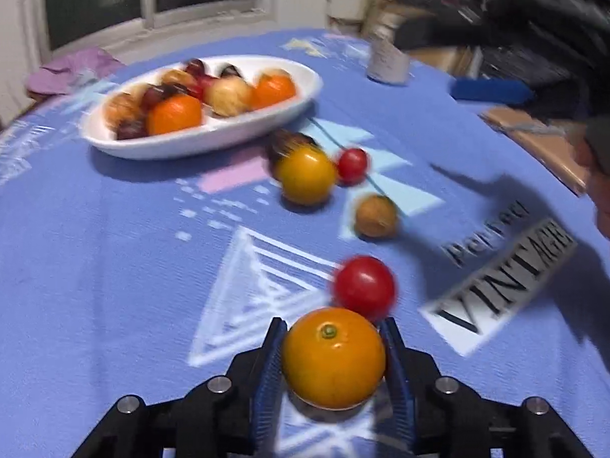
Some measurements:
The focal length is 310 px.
Would a camera move just long enough to touch the orange at (x=332, y=351) be too short to touch the small red fruit at (x=366, y=290)? -> yes
Would the small red fruit at (x=366, y=290) need a longer hook than the orange at (x=332, y=351) to pull it in to the camera? -> yes
